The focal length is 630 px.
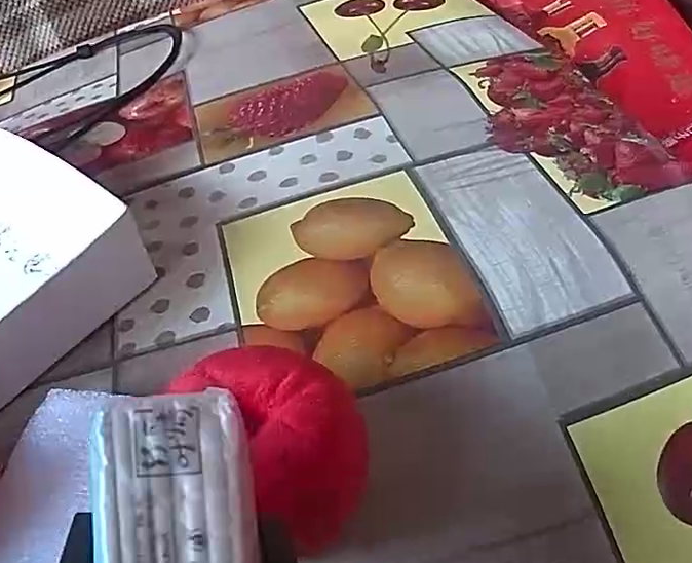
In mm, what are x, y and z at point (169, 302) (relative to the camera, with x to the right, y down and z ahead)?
(-78, 9, 276)

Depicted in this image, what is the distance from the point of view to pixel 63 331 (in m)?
0.249

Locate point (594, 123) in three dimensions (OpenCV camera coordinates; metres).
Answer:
(0.137, -0.086, 0.317)

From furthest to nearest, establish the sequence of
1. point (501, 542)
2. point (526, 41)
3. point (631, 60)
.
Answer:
1. point (631, 60)
2. point (526, 41)
3. point (501, 542)

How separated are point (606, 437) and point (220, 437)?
14.8cm

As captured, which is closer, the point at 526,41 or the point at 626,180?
the point at 626,180

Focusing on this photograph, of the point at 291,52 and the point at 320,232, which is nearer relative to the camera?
the point at 320,232

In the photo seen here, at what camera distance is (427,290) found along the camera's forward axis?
256 millimetres

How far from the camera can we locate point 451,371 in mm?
227

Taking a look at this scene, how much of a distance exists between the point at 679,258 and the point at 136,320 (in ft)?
0.786

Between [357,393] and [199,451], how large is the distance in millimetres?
130

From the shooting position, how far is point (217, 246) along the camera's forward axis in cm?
29.9

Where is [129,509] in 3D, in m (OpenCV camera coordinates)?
(-0.034, 0.037, 0.093)

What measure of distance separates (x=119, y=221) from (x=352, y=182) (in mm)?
118

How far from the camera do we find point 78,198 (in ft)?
0.952

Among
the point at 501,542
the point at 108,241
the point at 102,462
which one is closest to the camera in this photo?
the point at 102,462

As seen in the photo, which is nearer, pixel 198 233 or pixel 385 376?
pixel 385 376

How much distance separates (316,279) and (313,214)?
0.044 metres

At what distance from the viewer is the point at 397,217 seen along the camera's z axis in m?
0.291

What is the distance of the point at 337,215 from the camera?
29.8 cm

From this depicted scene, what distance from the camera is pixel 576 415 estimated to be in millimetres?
206

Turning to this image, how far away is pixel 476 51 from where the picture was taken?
39.3cm
